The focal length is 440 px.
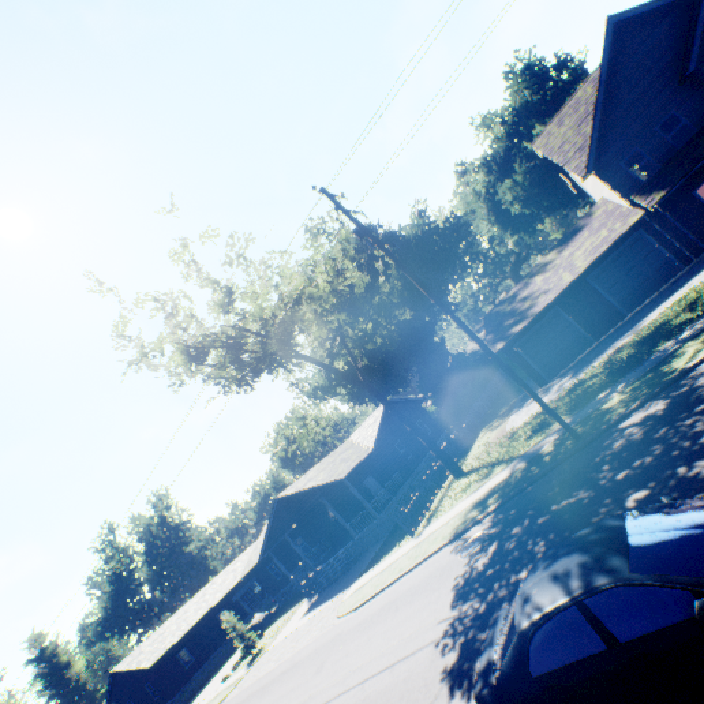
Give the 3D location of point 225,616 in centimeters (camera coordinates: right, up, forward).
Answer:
(-881, -1865, 3069)

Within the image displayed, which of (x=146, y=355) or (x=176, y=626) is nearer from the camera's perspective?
(x=146, y=355)

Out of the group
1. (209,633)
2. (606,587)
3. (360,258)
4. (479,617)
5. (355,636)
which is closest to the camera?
(606,587)

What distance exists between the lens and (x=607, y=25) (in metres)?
20.7

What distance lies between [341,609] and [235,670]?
17.4 metres

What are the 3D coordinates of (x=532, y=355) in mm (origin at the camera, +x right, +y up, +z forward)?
(10962, -236, 25751)

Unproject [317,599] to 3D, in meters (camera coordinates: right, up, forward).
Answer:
(-2.20, -16.17, 28.05)

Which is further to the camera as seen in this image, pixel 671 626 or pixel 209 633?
pixel 209 633

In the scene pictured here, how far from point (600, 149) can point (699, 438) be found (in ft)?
63.6

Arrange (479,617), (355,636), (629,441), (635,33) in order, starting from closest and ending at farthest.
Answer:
(479,617), (629,441), (355,636), (635,33)

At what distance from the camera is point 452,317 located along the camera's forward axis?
564 inches

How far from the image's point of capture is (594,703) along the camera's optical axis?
4398mm

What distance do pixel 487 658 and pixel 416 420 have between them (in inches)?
1303

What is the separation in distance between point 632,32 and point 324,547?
39.0 metres

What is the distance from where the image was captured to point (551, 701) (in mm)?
4636

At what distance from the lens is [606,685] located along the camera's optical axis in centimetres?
430

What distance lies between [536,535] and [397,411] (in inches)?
571

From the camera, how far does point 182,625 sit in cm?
4342

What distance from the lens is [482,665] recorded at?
576 cm

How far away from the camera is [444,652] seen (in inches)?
371

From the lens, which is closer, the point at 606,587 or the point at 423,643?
the point at 606,587

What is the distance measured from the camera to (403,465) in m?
32.6

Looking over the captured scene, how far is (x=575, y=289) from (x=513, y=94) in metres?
47.0
